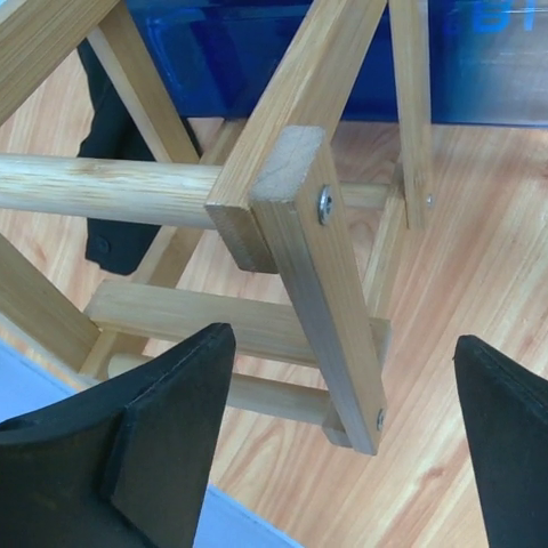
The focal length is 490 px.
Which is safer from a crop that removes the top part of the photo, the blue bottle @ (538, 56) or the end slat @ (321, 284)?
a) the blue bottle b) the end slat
b

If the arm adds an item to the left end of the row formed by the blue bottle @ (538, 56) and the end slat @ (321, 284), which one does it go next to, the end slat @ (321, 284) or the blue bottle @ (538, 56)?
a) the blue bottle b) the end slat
b

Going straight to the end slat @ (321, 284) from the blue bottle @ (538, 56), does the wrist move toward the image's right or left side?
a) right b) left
b

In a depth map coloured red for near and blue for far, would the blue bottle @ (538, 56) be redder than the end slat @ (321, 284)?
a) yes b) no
b

